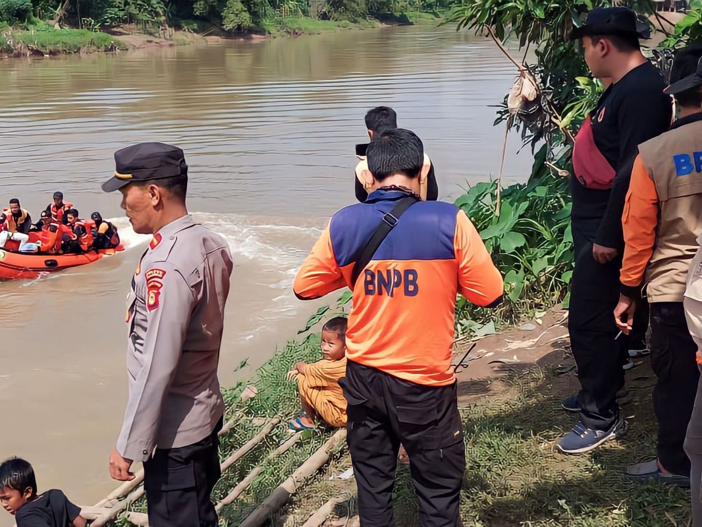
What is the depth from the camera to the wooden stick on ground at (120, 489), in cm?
441.8
